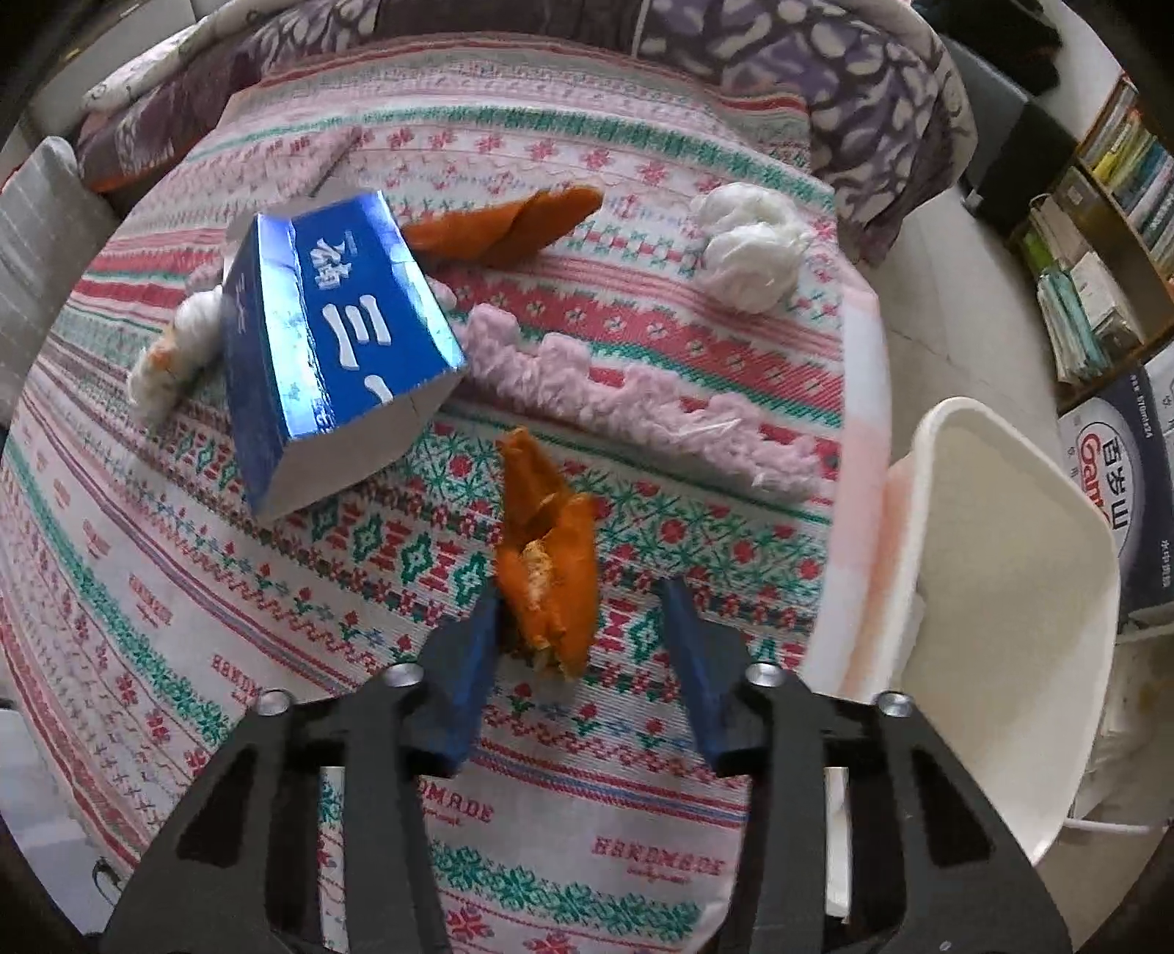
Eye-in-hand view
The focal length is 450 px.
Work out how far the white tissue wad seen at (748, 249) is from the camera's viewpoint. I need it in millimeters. 128 mm
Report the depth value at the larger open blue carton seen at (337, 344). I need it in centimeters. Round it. 11 cm
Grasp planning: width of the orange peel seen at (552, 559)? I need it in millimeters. 26 mm
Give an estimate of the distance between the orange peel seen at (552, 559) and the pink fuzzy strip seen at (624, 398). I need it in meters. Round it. 0.05 m
